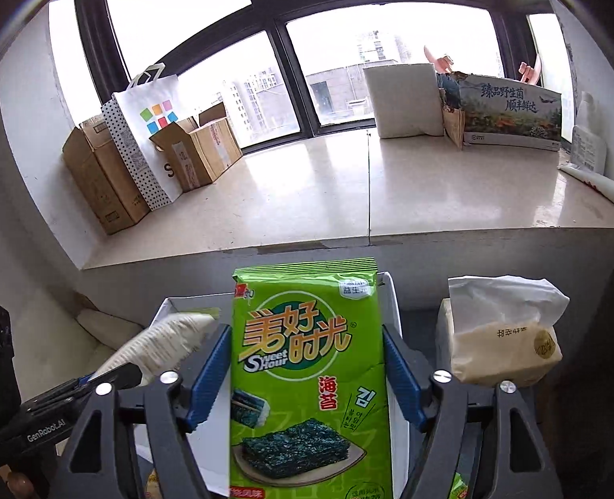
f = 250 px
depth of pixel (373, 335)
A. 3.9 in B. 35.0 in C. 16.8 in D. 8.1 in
A
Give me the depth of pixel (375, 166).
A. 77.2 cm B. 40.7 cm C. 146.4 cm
B
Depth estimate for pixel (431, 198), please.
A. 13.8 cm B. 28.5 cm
B
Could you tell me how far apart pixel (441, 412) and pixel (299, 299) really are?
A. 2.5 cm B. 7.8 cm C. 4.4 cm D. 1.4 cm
B
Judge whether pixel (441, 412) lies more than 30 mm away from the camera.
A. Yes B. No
A
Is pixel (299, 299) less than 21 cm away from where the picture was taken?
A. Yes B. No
A
